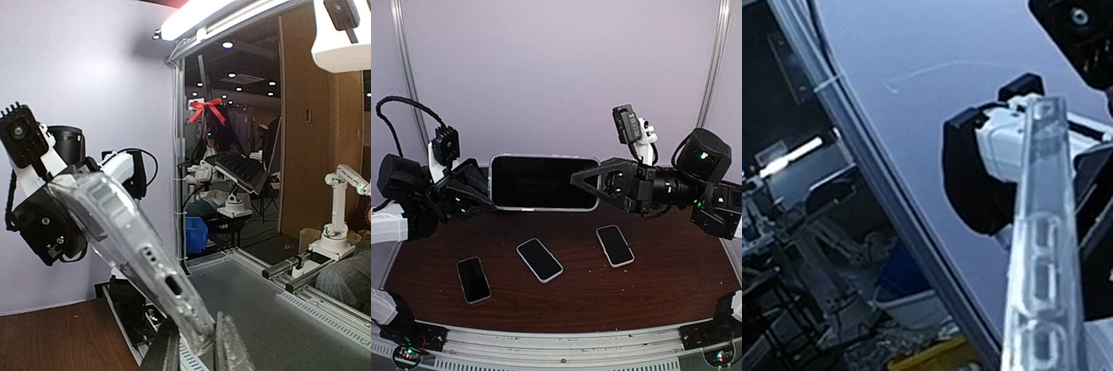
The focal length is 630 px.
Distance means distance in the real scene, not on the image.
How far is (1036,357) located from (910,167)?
0.71 meters

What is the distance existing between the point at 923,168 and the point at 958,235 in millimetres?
97

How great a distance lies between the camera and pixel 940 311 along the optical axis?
3.416 ft

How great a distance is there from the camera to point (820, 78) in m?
0.77

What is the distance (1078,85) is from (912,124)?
0.686 feet

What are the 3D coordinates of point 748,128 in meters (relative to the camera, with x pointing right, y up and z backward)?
(-0.252, 0.076, -0.857)

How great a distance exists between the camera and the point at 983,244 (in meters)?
0.80

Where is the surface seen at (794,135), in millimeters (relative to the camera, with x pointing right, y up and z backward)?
(-193, 70, -896)

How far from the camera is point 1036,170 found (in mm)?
122

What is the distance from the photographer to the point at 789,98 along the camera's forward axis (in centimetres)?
89.2

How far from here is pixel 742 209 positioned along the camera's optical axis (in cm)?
427.9

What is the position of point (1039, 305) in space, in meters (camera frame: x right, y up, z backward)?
(0.015, -0.017, -0.085)

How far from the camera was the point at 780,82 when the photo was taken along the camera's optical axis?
0.89 m

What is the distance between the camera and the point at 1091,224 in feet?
0.70

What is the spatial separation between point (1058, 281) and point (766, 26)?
0.86m

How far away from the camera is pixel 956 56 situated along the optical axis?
71.2cm
